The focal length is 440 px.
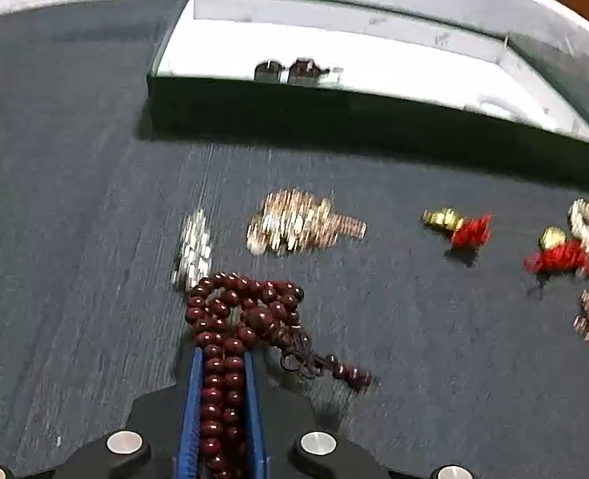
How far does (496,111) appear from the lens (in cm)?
32.7

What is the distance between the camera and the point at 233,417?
10.0cm

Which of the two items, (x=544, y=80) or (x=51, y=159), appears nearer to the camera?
(x=51, y=159)

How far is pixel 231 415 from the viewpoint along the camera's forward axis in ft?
0.329

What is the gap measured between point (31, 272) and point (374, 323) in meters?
0.136

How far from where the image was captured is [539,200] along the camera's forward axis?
0.248 metres

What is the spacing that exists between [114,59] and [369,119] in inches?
7.90

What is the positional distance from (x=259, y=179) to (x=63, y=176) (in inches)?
3.81

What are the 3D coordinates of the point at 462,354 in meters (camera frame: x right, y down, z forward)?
(0.067, 0.044, 0.160)

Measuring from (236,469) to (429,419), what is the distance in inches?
2.98

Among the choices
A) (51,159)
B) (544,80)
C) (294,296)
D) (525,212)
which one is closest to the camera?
(294,296)

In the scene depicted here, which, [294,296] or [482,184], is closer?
[294,296]

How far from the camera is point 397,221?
0.208 meters

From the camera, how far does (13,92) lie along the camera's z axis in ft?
0.818

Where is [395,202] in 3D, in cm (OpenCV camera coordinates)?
(5.1, -1.8, 21.7)

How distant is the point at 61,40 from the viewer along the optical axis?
33.4 centimetres

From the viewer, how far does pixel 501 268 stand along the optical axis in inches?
7.78

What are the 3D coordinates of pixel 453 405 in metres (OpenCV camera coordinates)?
(0.059, 0.058, 0.144)

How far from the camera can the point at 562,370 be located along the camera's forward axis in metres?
0.161

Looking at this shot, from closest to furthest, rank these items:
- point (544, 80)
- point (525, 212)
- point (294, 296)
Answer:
1. point (294, 296)
2. point (525, 212)
3. point (544, 80)

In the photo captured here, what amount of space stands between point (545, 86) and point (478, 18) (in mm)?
266

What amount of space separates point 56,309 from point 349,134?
17.5 centimetres

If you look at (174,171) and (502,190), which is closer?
(174,171)
